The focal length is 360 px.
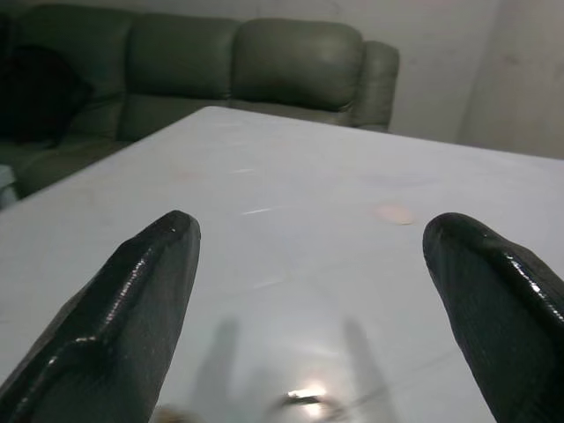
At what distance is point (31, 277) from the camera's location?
0.257 m

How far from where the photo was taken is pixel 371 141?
86.9 cm

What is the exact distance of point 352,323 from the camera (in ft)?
0.810

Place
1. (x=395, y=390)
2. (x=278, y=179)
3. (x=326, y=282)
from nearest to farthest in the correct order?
(x=395, y=390) → (x=326, y=282) → (x=278, y=179)

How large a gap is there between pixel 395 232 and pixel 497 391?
30.7 centimetres

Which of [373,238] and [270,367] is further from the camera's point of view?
[373,238]

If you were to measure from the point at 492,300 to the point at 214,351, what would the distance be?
17.7 centimetres

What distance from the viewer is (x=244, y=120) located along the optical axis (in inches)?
34.91

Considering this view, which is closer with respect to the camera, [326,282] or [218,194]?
[326,282]

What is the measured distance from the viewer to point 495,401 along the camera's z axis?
7.3 cm

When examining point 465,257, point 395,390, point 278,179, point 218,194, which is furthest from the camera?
point 278,179

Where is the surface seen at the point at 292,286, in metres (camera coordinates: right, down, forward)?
(0.010, 0.062, 0.276)

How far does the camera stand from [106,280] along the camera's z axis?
65 mm

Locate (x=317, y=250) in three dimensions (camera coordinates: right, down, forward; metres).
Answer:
(0.035, 0.040, 0.325)

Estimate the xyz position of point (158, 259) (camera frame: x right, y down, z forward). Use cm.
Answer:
(-2.4, 1.1, 7.2)

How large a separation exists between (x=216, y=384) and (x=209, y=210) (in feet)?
0.677

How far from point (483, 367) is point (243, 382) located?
150mm

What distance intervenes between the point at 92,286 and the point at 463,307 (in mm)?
79

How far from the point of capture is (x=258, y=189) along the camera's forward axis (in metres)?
0.436

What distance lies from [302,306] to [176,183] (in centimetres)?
23.9

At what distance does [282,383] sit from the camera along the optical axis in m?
0.199

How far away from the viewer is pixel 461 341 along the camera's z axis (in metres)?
0.085
